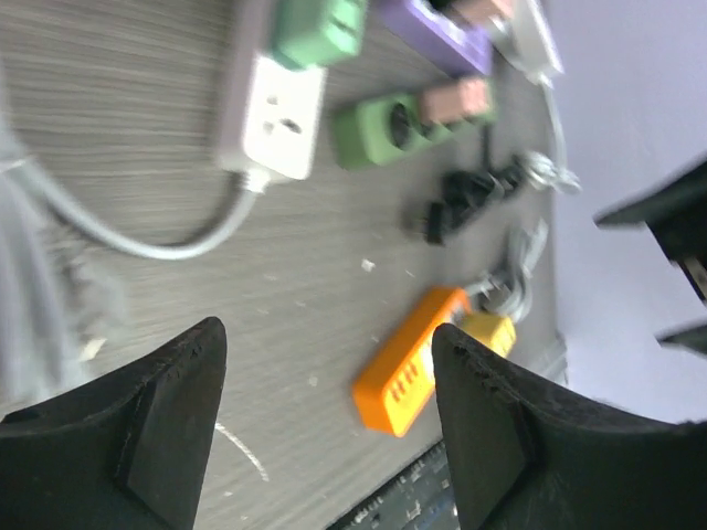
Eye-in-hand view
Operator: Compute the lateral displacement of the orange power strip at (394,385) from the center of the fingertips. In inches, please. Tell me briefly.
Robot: It's 2.0 inches to the right.
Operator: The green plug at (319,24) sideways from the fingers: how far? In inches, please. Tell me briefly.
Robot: It's 0.2 inches to the left.
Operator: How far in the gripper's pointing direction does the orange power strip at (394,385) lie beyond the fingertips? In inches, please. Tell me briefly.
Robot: 3.4 inches from the fingertips.
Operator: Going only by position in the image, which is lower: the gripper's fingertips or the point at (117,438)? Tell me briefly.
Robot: The point at (117,438) is lower in the image.
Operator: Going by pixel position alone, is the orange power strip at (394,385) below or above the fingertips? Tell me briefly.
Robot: The orange power strip at (394,385) appears below the fingertips in the photo.
